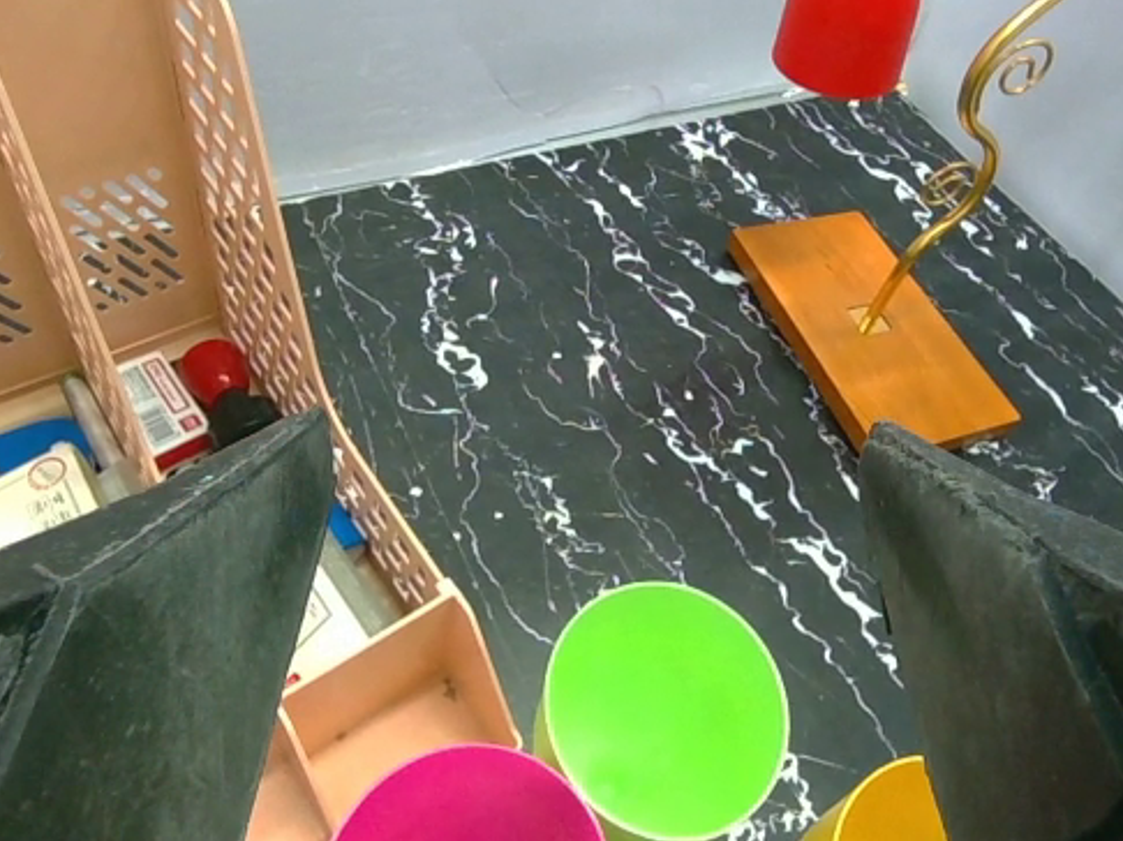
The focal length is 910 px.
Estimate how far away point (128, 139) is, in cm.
43.1
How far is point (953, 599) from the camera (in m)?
0.107
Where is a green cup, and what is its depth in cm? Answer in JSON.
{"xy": [662, 715], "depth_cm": 33.3}
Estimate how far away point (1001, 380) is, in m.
0.662
